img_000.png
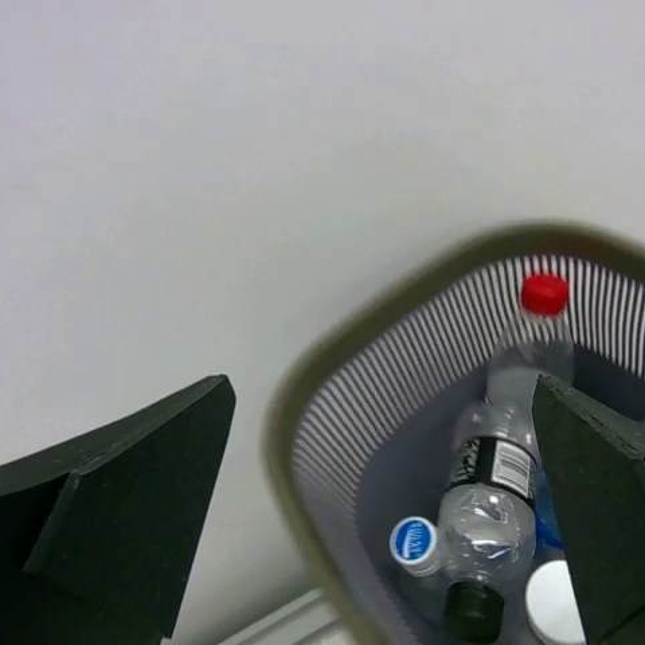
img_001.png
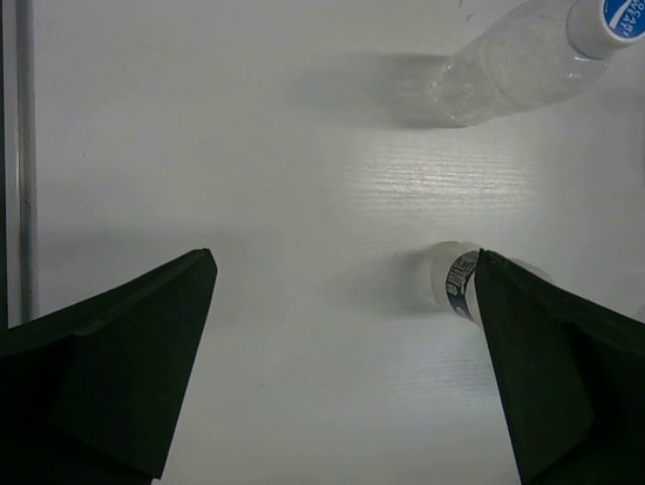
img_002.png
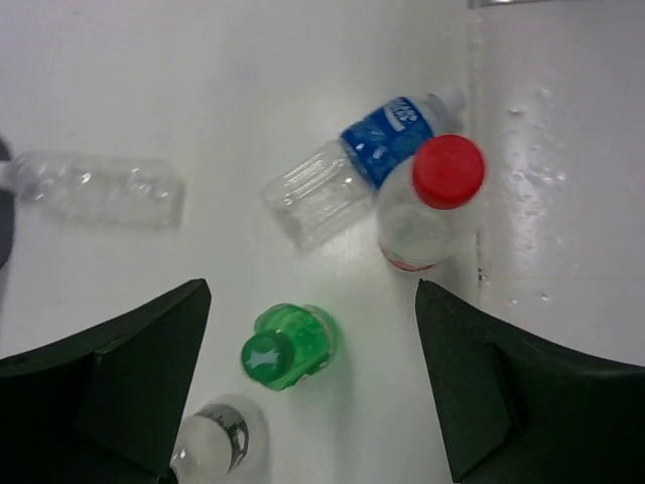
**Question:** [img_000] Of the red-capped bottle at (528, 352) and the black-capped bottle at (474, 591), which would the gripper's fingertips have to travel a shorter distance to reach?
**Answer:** the black-capped bottle

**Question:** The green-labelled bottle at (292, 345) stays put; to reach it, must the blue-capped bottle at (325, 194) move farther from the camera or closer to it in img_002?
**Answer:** closer

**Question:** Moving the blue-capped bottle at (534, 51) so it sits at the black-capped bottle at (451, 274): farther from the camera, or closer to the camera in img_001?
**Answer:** farther

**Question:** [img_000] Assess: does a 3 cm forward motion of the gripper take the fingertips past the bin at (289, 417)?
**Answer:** no

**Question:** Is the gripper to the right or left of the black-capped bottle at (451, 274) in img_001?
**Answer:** left

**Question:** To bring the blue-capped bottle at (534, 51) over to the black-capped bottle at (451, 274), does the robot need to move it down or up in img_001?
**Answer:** down

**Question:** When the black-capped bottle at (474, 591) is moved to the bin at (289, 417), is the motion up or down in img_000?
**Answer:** up

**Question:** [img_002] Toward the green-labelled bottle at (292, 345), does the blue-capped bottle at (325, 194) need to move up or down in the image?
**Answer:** down

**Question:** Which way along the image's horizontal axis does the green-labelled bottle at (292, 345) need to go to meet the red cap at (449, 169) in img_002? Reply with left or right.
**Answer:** right

